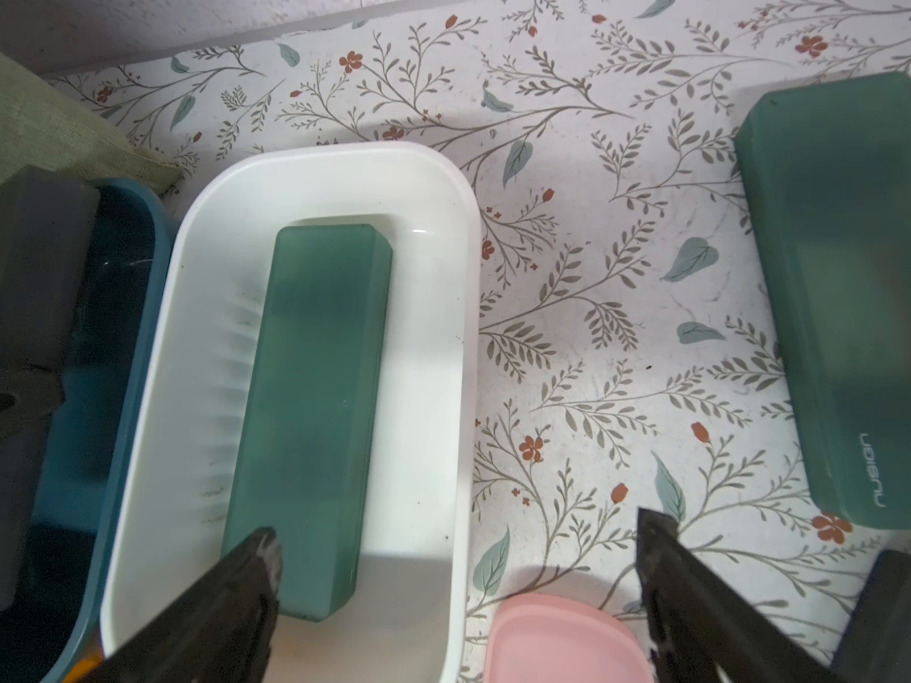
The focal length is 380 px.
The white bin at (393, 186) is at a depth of 21.1 centimetres.
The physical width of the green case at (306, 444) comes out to 7.2 centimetres.
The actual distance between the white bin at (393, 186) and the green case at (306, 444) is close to 14.0 centimetres.
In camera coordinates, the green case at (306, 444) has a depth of 20.8 centimetres.
